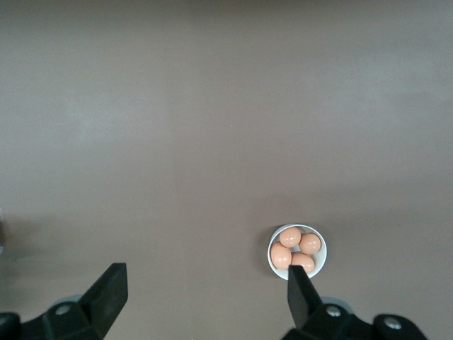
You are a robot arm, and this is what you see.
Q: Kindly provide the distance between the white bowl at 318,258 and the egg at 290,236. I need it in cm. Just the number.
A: 8
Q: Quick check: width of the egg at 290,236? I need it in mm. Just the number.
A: 44
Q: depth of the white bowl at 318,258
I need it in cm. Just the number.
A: 56
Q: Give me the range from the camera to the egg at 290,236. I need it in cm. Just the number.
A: 54
